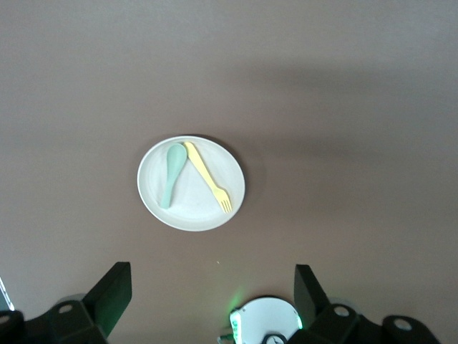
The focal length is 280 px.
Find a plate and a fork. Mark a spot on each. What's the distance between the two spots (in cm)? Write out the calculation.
Plate: pixel (195, 211), depth ≈ 56.3 cm
Fork: pixel (220, 193), depth ≈ 53.8 cm
Gap in the image plane ≈ 6.3 cm
Depth gap = 56.3 − 53.8 = 2.5 cm
Total distance = √(gap in the image plane² + depth gap²) = √(6.3² + 2.5²) = 6.8 cm
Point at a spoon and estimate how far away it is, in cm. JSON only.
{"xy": [177, 154], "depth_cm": 50.0}
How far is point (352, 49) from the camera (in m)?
0.429
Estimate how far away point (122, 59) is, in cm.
44.3
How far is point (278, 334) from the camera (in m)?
0.598
